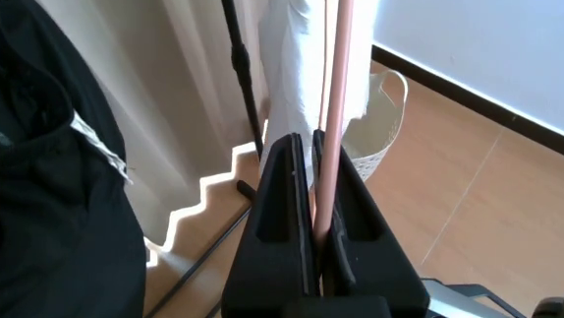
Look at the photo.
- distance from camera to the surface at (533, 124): 4.4ft
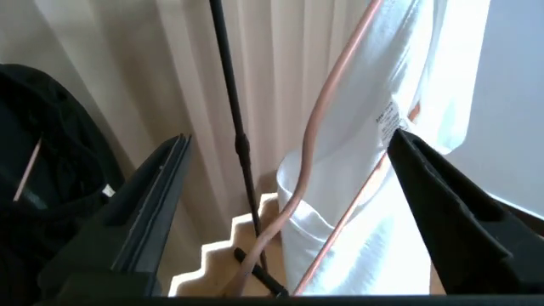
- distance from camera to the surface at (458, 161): 4.2ft
